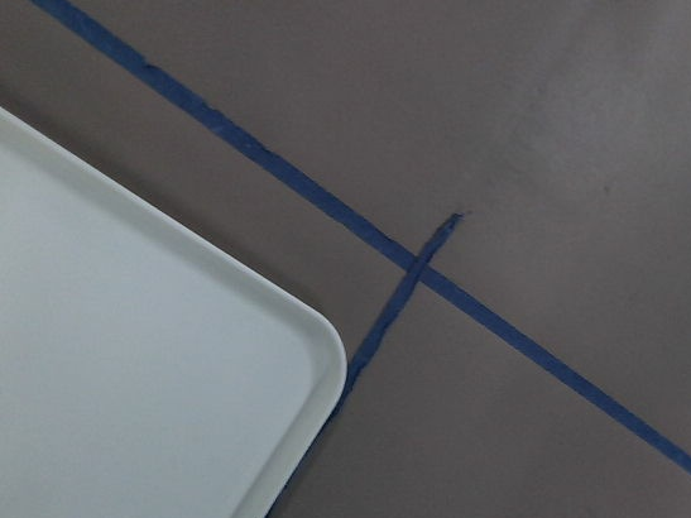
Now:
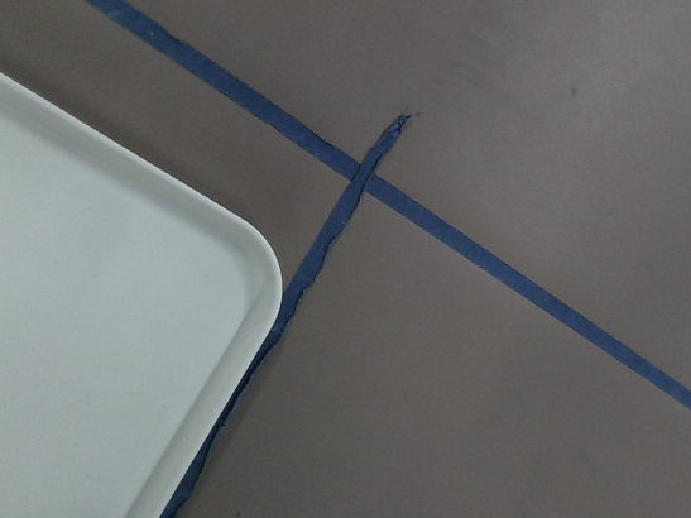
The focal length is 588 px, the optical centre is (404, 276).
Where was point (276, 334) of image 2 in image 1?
[334, 409]
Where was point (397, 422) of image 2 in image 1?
[434, 484]
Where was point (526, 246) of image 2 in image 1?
[555, 329]
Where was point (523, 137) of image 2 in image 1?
[559, 231]
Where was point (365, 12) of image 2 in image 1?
[429, 122]
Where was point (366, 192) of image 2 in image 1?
[420, 282]
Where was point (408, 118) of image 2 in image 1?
[460, 216]
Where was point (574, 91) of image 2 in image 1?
[606, 190]
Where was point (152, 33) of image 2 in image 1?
[247, 145]
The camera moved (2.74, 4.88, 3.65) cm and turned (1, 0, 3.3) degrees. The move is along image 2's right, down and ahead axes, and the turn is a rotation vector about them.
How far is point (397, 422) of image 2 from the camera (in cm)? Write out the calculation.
Match in image 1: (434, 484)
Lens distortion: small
Corrected for the turn = (434, 484) rotated by (-1, 0, -3.3) degrees = (446, 494)
Shift in y = 494 - 422 = 72 px
Pixels from centre = 494 - 276 = 218 px
Depth = (focal length · move down - pixels from centre · move ahead) / shift = (588 · 4.88 - 218 · 3.65) / 72 = (2869.44 - 795.7) / 72 = 2073.74 / 72 = 28.8 cm
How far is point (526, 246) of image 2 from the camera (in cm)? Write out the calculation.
Match in image 1: (555, 329)
Lens distortion: small
Corrected for the turn = (555, 329) rotated by (-1, 0, -3.3) degrees = (558, 331)
Shift in y = 331 - 246 = 85 px
Pixels from centre = 331 - 276 = 55 px
Depth = (focal length · move down - pixels from centre · move ahead) / shift = (588 · 4.88 - 55 · 3.65) / 85 = (2869.44 - 200.75) / 85 = 2668.69 / 85 = 31.4 cm
